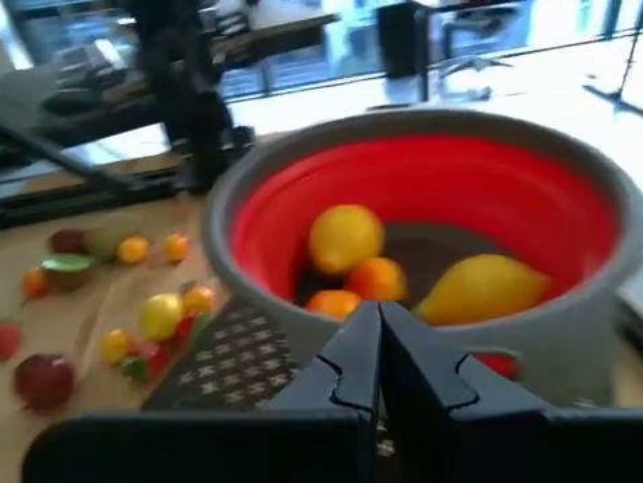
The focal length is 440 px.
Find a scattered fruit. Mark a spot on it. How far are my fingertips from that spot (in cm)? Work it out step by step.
Where the fingertips would meet: at (384, 315), depth ≈ 10.9 cm
Scattered fruit: at (43, 380), depth ≈ 36.7 cm
Forward = object depth − fingertip depth = 36.7 − 10.9 = 25.8 cm
Right of the fingertips ≈ -26.6 cm
Down from the fingertips ≈ 10.0 cm
Distance = √(forward² + right² + down²) = √(25.8² + (-26.6)² + 10.0²) = 38.4 cm
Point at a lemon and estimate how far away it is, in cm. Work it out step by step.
Pixel: (347, 232)
Opposite edges: (310, 256), (376, 218)
Size in the image = √((376 − 310)² + (256 − 218)²) = 76 px
Real size ≈ 4.6 cm
Distance from the camera = focal length × real size ÷ size in the image = 440 × 4.6 ÷ 76 = 26.6 cm
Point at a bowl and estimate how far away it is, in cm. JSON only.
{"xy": [477, 183], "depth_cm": 27.5}
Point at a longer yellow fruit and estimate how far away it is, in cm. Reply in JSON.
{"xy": [489, 287], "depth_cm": 20.2}
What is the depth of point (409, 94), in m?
3.307
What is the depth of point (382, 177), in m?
0.297
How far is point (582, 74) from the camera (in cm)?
334.8
